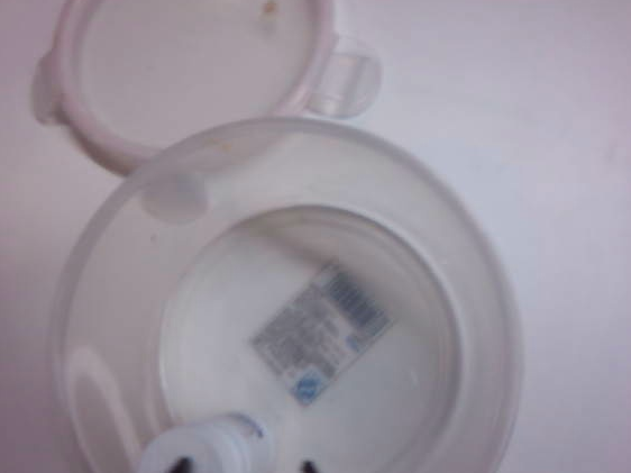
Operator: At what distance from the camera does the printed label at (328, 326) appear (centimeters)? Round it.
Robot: About 24 cm.
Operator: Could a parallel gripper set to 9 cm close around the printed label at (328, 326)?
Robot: Yes.
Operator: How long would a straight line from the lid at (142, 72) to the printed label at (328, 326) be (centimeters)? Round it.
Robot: About 18 cm.
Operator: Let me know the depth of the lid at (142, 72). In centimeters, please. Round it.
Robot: About 29 cm.
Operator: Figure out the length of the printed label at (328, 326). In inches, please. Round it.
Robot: About 2 in.
